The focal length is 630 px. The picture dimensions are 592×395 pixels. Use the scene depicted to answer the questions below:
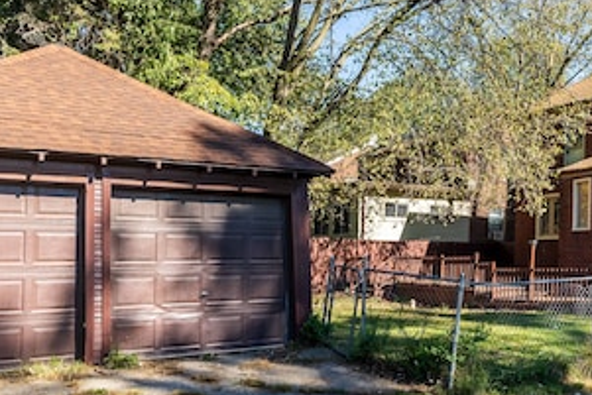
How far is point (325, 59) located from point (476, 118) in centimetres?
429

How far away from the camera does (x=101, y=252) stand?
866 cm

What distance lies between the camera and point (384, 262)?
23.0m

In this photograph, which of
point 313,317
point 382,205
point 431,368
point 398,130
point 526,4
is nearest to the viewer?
point 431,368

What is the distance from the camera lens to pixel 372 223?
2793cm

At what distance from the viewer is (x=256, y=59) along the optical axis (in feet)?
60.8

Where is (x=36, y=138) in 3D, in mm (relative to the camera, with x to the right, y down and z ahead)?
(-3360, -755, 8423)

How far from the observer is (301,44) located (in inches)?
621

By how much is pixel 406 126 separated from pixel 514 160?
2833 millimetres

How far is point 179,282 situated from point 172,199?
1214 mm

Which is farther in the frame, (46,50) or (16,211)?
(46,50)

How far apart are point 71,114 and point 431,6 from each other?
27.1ft

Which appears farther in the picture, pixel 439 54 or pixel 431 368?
pixel 439 54

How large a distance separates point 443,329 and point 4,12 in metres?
12.4

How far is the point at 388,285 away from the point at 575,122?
7.28 metres

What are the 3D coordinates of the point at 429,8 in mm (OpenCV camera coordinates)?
(2985, -4162, 13916)

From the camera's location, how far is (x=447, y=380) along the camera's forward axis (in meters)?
7.39

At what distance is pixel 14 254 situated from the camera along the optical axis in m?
8.38

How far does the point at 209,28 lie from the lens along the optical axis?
56.4ft

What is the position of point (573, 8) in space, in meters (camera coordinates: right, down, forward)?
(5.95, -4.02, 13.27)

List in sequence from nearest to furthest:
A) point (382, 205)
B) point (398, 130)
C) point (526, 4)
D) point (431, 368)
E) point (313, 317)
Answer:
point (431, 368) < point (313, 317) < point (526, 4) < point (398, 130) < point (382, 205)

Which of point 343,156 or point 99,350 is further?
point 343,156

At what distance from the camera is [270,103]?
618 inches
